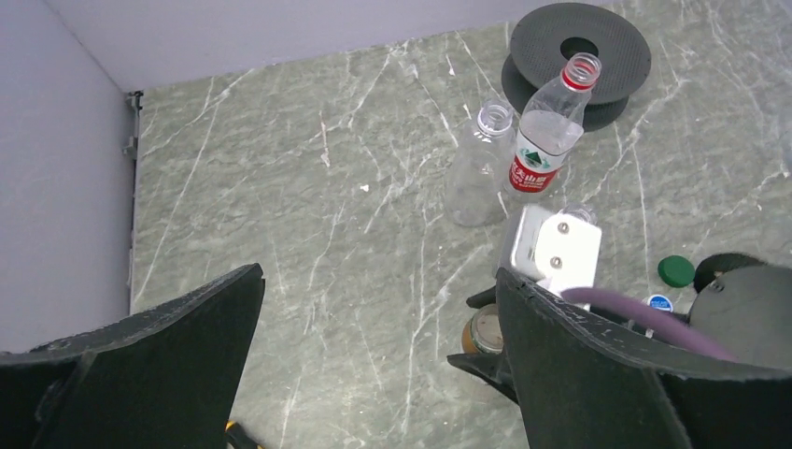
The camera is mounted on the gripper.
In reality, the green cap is 0.040m wide.
